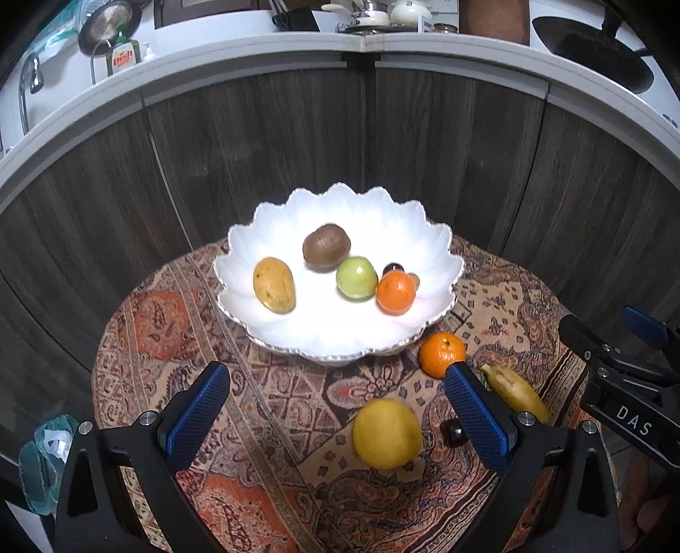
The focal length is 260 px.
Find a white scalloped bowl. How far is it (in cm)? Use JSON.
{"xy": [323, 340], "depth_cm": 27.6}
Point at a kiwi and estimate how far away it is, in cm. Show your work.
Pixel: (326, 247)
Endpoints: (307, 266), (344, 230)
Apparent size = √((344 - 307)² + (266 - 230)²) = 52 px
Actual size ≈ 6.6 cm
Distance = focal length × actual size / apparent size = 260 × 6.6 / 52 = 33.0 cm
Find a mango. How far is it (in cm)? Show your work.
Pixel: (274, 284)
Endpoints: (253, 290), (293, 282)
Apparent size = √((293 - 253)² + (290 - 282)²) = 41 px
Actual size ≈ 4.8 cm
Distance = focal length × actual size / apparent size = 260 × 4.8 / 41 = 30.4 cm
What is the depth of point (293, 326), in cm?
29.0
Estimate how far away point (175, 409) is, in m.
0.069
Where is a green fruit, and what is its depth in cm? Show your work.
Pixel: (356, 277)
Endpoints: (357, 256), (357, 302)
Apparent size = 302 - 256 = 46 px
Actual size ≈ 5.3 cm
Distance = focal length × actual size / apparent size = 260 × 5.3 / 46 = 30.0 cm
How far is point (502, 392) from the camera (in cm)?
21.0
